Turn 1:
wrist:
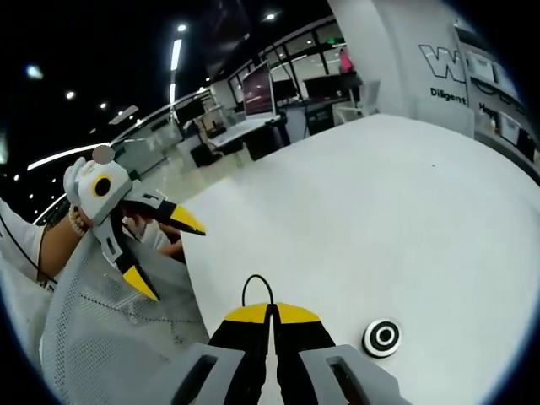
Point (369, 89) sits 1.33 meters from the camera.
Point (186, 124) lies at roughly 2.90 meters from the camera.
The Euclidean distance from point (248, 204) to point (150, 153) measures 5.16 meters.
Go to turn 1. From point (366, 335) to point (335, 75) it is 2.87 meters.
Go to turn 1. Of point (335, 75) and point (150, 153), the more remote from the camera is point (150, 153).
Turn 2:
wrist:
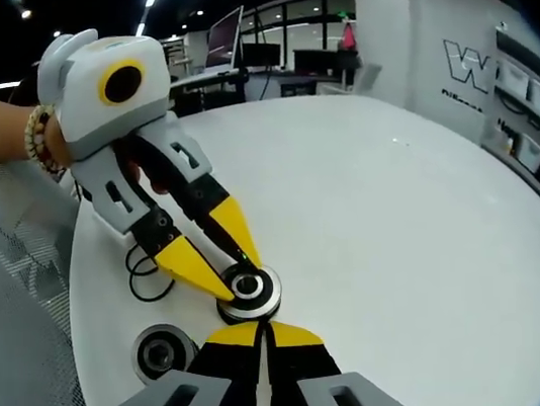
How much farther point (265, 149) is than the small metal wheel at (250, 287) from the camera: 0.20 meters.
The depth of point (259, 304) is 0.12 meters.
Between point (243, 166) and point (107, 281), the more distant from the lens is point (243, 166).
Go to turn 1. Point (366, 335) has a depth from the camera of 0.12 meters.
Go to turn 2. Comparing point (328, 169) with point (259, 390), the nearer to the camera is point (259, 390).
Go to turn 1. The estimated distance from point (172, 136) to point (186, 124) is 1.58 meters.
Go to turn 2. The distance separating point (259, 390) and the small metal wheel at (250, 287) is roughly 0.07 meters.
